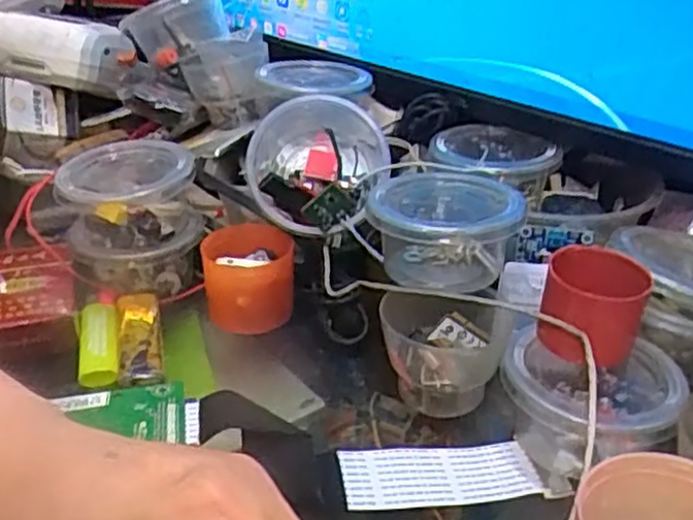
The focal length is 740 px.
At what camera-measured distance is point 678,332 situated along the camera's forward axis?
35.5cm

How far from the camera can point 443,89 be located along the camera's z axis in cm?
49.0

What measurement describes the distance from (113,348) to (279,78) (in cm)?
21.3

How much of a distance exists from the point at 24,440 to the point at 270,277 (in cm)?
20.9

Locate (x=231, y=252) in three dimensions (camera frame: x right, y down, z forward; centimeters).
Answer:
(-6.8, -0.5, 43.7)

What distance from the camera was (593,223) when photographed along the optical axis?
39.7cm

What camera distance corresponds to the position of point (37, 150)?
50.5 centimetres

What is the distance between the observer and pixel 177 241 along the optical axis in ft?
1.440

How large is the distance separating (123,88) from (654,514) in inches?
15.71

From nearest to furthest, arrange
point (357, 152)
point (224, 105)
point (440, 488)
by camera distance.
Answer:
1. point (440, 488)
2. point (357, 152)
3. point (224, 105)

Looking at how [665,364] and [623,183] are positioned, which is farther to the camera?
[623,183]

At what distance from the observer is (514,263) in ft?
1.290

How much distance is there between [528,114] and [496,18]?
0.647 feet

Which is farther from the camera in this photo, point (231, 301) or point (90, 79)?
point (90, 79)

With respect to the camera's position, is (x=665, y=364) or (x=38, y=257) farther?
(x=38, y=257)

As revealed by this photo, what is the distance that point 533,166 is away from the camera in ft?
1.439

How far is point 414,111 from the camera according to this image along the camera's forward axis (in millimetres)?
510

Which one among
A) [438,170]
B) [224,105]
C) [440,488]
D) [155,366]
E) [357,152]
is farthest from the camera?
[224,105]

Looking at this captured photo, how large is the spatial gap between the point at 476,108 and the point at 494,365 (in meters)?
0.188

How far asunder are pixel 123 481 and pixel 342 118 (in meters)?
0.288

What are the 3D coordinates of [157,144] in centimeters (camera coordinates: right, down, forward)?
(-11.8, -7.2, 46.3)

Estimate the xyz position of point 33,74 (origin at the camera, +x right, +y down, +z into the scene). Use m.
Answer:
(-0.210, -0.124, 0.498)

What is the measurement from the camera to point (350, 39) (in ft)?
1.771
